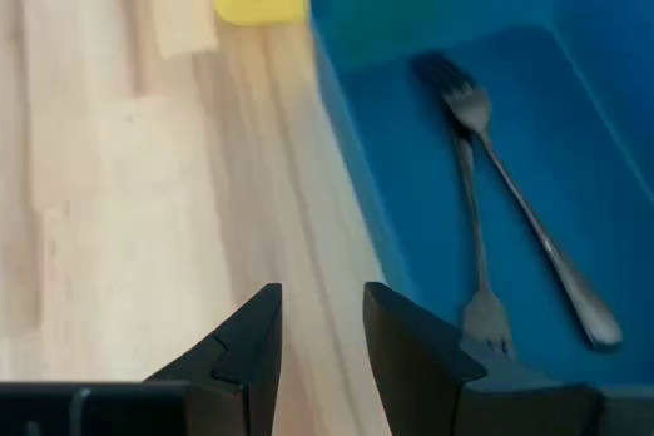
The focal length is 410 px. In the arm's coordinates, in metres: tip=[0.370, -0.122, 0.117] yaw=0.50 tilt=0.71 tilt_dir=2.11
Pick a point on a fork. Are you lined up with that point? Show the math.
Fork: at (465, 99)
Spot straight below the gripper: (315, 336)
Offset right in the image: about 0.096 m
Offset up in the image: about 0.140 m
Image right, in the arm's axes = (cos(yaw), sin(yaw)) = (cos(0.50), sin(0.50)) = (0.878, 0.479)
Image up, in the arm's axes = (-sin(yaw), cos(yaw)) = (-0.479, 0.878)
Move = offset right * image right + offset up * image up = 0.096 * (0.878, 0.479) + 0.140 * (-0.479, 0.878) = (0.017, 0.169) m
Goal = tip + move = (0.370, -0.122) + (0.017, 0.169) = (0.387, 0.047) m
Distance to move = sqrt(0.017^2 + 0.169^2) = 0.170 m
Lined up (within 0.02 m)? 0.170 >= 0.02, so no
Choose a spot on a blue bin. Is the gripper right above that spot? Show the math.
Blue bin: at (580, 64)
Spot straight below the gripper: (315, 336)
Offset right in the image: about 0.177 m
Offset up in the image: about 0.170 m
Image right, in the arm's axes = (cos(yaw), sin(yaw)) = (cos(0.50), sin(0.50)) = (0.878, 0.479)
Image up, in the arm's axes = (-sin(yaw), cos(yaw)) = (-0.479, 0.878)
Move = offset right * image right + offset up * image up = 0.177 * (0.878, 0.479) + 0.170 * (-0.479, 0.878) = (0.074, 0.234) m
Goal = tip + move = (0.370, -0.122) + (0.074, 0.234) = (0.444, 0.112) m
Distance to move = sqrt(0.074^2 + 0.234^2) = 0.245 m
Lined up (within 0.02 m)? 0.245 >= 0.02, so no
